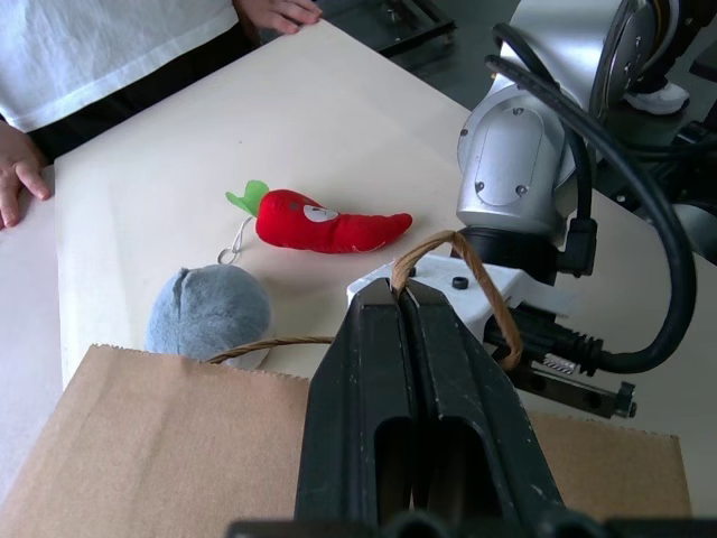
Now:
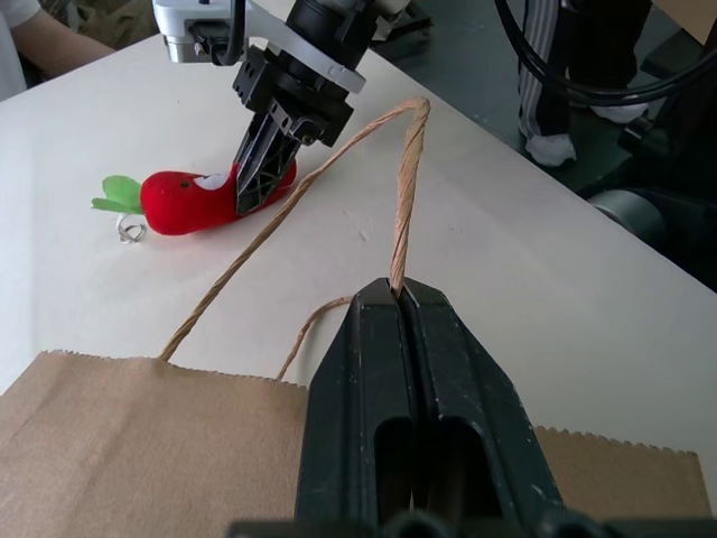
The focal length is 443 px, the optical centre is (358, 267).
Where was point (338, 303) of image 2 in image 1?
hidden
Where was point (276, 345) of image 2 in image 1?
hidden
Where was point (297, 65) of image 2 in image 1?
moved
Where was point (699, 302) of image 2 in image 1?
out of view
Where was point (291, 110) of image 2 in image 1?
moved
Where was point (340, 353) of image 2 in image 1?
on the gripper
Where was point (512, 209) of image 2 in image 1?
hidden
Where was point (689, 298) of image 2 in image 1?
out of view
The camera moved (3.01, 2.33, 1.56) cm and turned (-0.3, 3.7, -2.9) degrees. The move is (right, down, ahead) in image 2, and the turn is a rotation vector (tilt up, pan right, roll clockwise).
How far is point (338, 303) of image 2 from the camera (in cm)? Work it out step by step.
In image 1: hidden, so can't triangulate
Depth by eye ≈ 23.2 cm
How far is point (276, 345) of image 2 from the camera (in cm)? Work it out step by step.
In image 1: hidden, so can't triangulate
Depth by eye ≈ 22.4 cm
